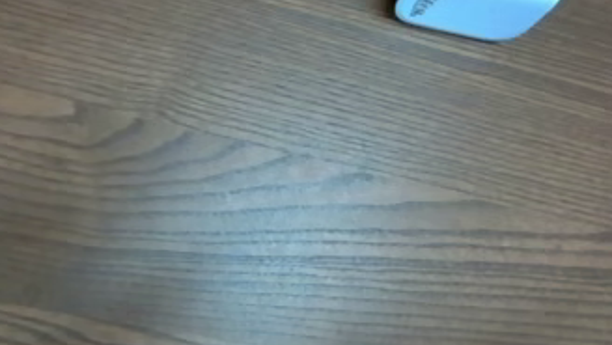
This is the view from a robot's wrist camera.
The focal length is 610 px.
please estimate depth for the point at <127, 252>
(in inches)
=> 13.6 inches.
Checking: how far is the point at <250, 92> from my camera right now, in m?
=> 0.377 metres.
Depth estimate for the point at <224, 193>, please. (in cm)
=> 36.4 centimetres.
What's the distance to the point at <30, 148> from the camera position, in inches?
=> 13.3 inches.
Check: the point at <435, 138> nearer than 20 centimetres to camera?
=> No.
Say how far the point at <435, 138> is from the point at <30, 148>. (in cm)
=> 25.1 centimetres.
